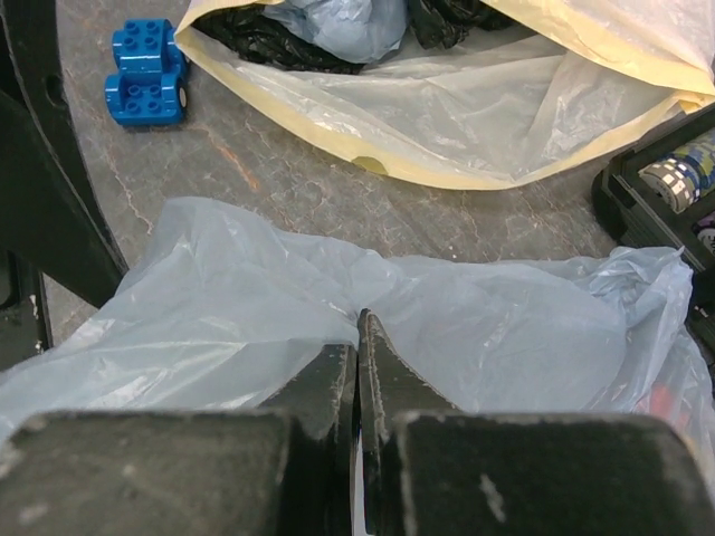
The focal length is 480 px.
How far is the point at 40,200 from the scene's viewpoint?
154mm

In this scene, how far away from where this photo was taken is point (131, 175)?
0.384m

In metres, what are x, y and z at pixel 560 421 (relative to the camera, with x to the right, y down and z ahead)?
(0.014, 0.011, 0.033)

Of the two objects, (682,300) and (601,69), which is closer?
(682,300)

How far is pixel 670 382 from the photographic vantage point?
295 millimetres

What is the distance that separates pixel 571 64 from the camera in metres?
0.374

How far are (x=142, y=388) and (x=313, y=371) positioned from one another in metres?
0.068

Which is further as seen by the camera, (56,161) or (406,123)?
(406,123)

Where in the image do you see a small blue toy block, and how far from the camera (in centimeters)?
(148, 78), 38.9 centimeters

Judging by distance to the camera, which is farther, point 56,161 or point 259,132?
point 259,132

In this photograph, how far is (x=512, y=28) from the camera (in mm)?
425

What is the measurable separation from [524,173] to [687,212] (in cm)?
11.5

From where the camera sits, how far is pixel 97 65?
1.389 feet

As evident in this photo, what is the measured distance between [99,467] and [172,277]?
129mm

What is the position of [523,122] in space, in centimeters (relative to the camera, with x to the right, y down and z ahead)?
(13.4, -11.8, 38.7)

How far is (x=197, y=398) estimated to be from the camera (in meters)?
0.137

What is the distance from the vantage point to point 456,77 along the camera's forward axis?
38.3 cm

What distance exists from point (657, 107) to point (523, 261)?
14.1cm
